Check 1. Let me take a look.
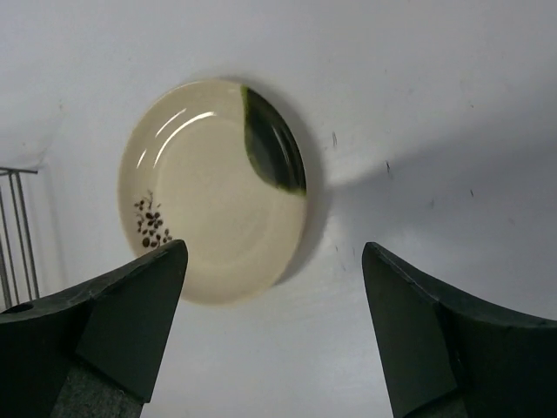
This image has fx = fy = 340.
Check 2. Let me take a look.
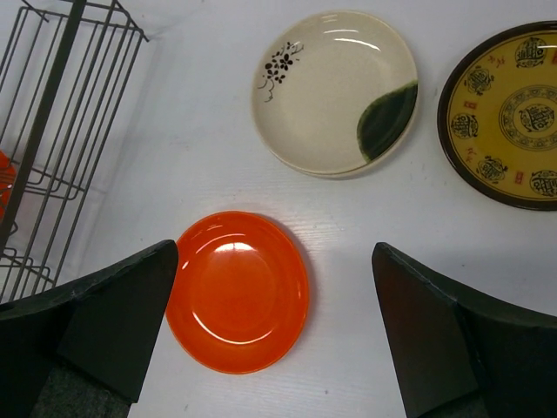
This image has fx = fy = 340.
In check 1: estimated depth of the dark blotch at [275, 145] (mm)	211
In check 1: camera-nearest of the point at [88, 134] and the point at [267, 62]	point at [267, 62]
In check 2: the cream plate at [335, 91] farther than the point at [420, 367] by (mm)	229
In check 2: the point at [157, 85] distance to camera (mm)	391
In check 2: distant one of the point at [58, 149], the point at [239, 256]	point at [58, 149]
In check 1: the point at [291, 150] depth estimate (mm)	205
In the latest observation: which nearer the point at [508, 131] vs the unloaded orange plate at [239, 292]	point at [508, 131]
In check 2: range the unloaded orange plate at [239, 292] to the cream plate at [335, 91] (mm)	213
